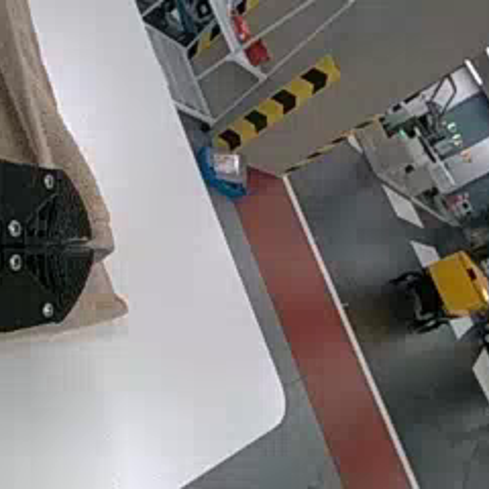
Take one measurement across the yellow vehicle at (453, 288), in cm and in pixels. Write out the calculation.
True size ≈ 71.3 cm
Opposite edges: (414, 304), (484, 276)
Apparent size = √((484 − 414)² + (304 − 276)²) = 75 px
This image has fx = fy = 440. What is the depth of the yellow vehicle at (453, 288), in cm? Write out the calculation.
Distance from the camera = focal length × true size / apparent size = 440 × 71.3 / 75 = 418.3 cm
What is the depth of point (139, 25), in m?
0.648
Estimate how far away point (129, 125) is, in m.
0.510
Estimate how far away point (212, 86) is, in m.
2.556
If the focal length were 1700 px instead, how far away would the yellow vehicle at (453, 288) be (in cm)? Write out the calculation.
Distance from the camera = focal length × true size / apparent size = 1700 × 71.3 / 75 = 1616.1 cm
